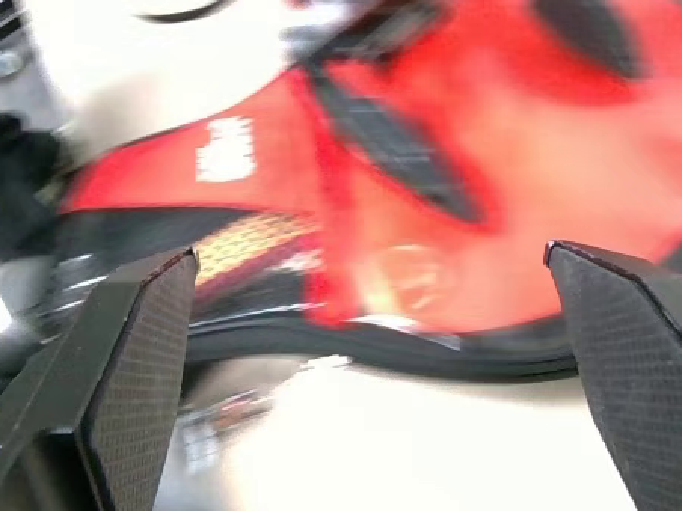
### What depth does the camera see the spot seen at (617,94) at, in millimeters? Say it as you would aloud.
Two hundred eighteen millimetres

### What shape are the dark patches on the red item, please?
Long and narrow, with rounded edges.

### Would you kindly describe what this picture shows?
It is a blurry view between two dark, textured gripper jaws of a shiny red item with black edging and dark elongated patches, lying on a bright white surface with other items at the left.

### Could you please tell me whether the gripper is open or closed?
The gripper is open, with a wide gap between its two jaws.

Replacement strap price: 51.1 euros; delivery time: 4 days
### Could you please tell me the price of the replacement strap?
51.1 euros

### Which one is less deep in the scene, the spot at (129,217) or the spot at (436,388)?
The spot at (436,388)

